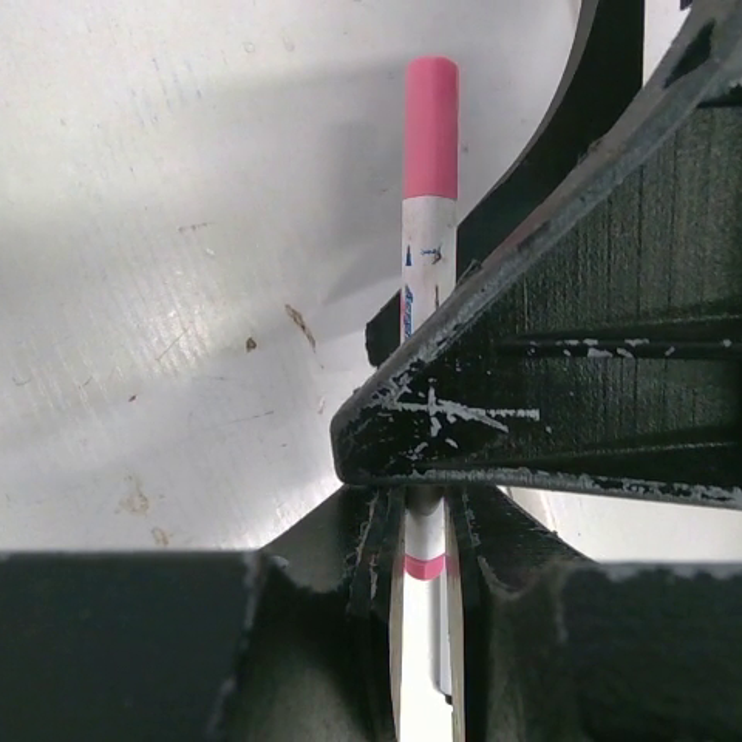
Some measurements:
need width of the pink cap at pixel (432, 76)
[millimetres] 11mm.
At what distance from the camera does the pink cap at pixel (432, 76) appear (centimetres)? 12.9cm.
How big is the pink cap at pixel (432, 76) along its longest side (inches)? 1.1in.
